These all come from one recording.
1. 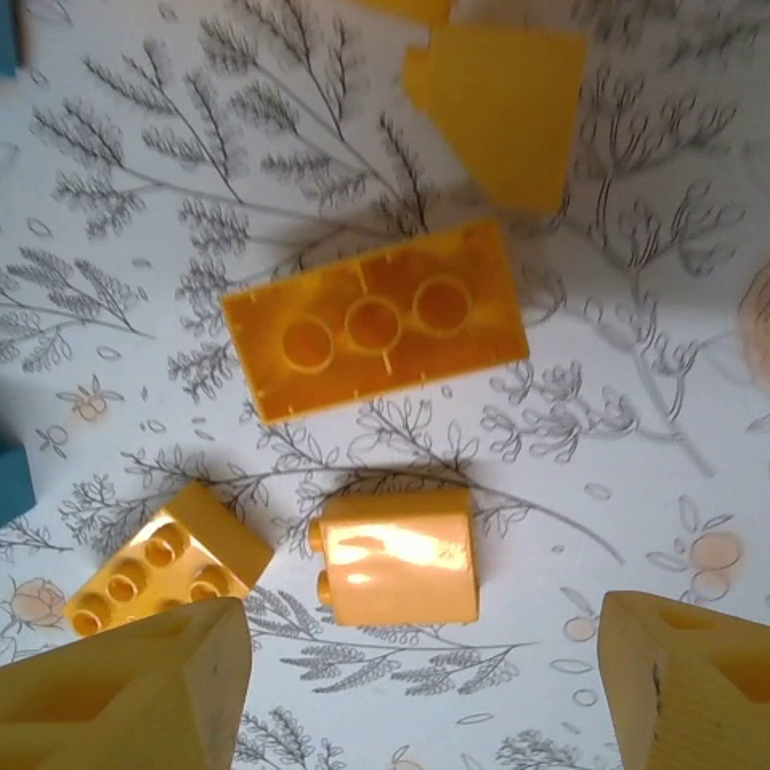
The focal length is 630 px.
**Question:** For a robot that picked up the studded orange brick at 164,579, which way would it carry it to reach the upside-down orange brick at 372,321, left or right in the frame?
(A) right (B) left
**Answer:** (A)

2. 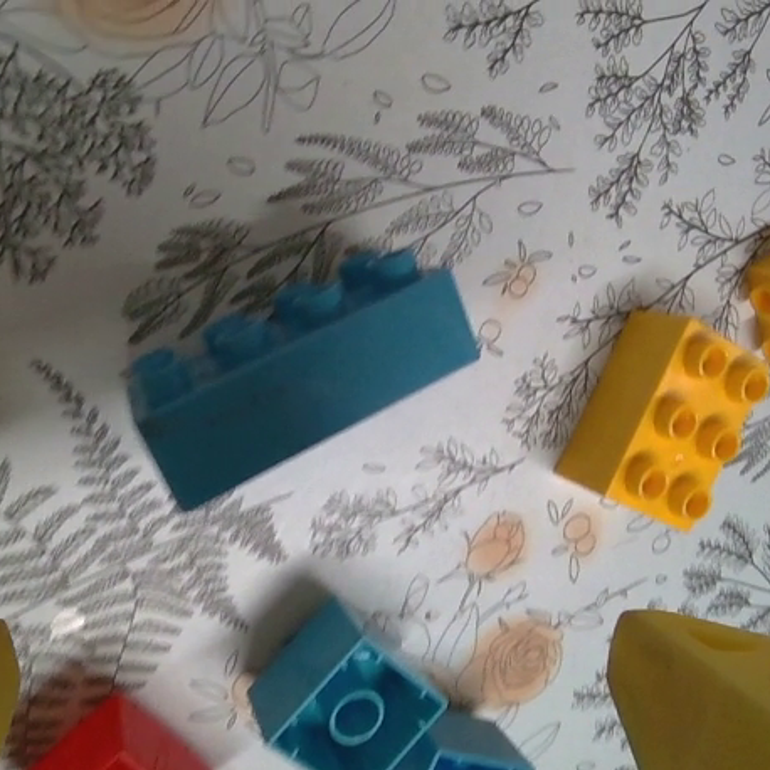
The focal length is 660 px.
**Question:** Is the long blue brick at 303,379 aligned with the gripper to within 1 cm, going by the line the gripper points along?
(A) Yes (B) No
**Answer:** (B)

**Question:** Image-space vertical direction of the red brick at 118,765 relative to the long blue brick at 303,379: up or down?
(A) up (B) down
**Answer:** (B)

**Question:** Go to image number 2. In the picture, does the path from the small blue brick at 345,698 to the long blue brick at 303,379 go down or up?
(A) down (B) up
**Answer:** (B)

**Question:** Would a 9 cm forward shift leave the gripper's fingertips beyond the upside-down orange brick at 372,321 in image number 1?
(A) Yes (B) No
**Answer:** (A)

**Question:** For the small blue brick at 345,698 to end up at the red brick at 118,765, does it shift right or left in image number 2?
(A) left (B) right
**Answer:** (A)

